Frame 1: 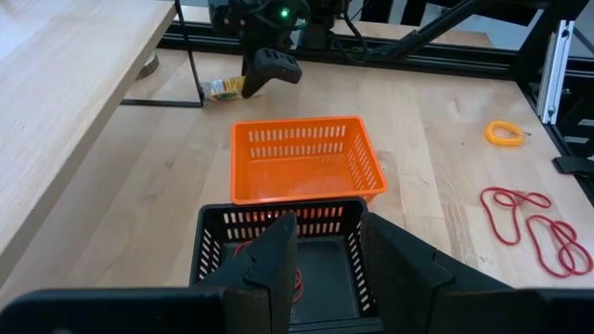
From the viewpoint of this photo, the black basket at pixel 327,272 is 30cm away.
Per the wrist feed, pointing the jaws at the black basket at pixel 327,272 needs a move down.
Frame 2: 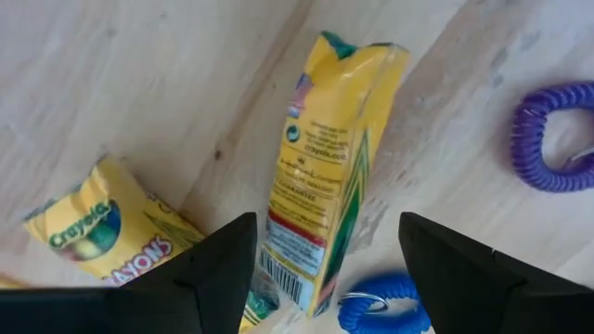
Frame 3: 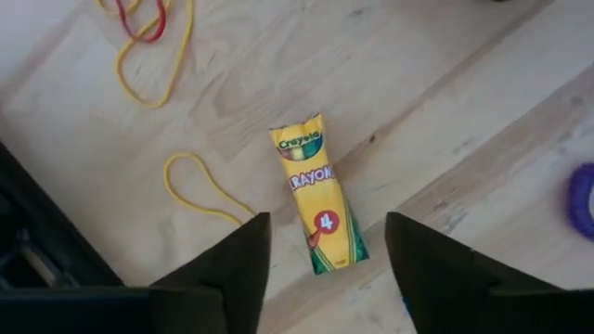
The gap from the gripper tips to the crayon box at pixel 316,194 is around 7cm.
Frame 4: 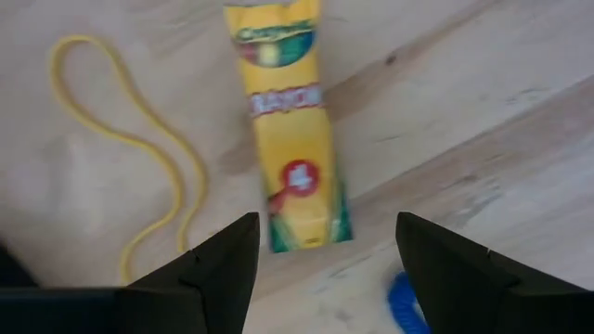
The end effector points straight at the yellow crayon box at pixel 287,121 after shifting 1cm left and 4cm up.
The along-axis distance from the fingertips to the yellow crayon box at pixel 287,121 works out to 1cm.
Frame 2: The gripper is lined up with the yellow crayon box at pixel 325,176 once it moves 0cm left and 2cm up.
